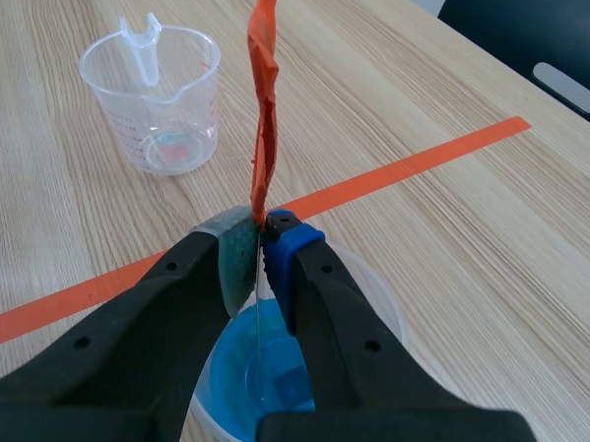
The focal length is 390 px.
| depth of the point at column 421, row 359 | 23.8 cm |
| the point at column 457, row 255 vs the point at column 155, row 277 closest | the point at column 155, row 277 |
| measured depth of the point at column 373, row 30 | 46.9 cm |
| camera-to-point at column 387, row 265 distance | 27.6 cm |
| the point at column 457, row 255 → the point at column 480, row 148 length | 12.7 cm |
